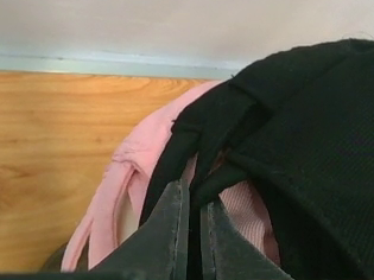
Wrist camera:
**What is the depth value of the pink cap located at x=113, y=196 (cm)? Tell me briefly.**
That's 17.2 cm.

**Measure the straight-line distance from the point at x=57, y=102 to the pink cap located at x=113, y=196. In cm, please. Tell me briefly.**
Straight line: 46.2 cm.

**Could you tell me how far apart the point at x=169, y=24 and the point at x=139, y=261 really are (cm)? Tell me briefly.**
Approximately 57.1 cm.

